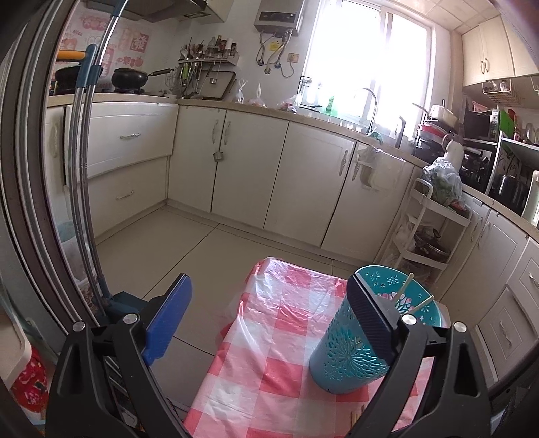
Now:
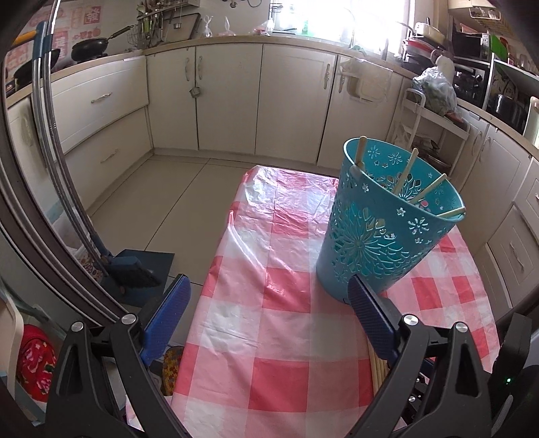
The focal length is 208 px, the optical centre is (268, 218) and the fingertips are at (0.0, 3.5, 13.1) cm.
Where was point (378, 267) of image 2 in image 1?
[360, 372]
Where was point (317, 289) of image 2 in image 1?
[307, 379]
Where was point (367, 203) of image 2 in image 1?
[360, 333]
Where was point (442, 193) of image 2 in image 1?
[427, 312]
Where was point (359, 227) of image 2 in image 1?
[351, 346]
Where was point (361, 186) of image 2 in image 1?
[357, 322]
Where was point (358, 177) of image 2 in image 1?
[356, 316]
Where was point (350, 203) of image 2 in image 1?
[347, 328]
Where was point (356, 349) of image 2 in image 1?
[334, 427]
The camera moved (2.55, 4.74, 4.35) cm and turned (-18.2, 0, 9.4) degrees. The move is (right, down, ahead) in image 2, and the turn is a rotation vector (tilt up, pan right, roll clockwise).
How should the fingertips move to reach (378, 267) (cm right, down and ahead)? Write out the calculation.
Match in image 1: (360, 372)
Lens distortion: too large to triangulate
Depth ≈ 15.9 cm
Right of the camera ≈ 9.6 cm
Down from the camera ≈ 4.2 cm
Offset = (right, down, depth) − fingertips = (9.6, 4.2, 15.9) − (0.0, 3.5, 13.1) = (9.6, 0.7, 2.8) cm
Would the fingertips close on that exact spot? no
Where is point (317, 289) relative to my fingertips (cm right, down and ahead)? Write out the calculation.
Match in image 1: (307, 379)
Lens distortion: too large to triangulate
Depth ≈ 23.5 cm
Right of the camera ≈ 5.9 cm
Down from the camera ≈ 8.5 cm
Offset = (right, down, depth) − fingertips = (5.9, 8.5, 23.5) − (0.0, 3.5, 13.1) = (5.9, 5.0, 10.4) cm
Would the fingertips close on that exact spot? no
